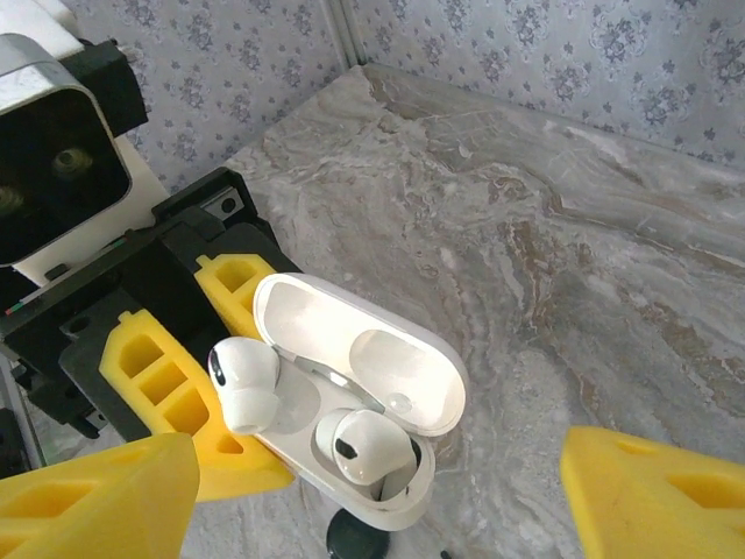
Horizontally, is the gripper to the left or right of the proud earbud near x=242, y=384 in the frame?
Right
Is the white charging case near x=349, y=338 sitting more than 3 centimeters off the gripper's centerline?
No
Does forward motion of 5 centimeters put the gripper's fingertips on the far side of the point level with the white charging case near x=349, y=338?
Yes
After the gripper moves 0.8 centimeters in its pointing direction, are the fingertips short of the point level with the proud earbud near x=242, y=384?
Yes
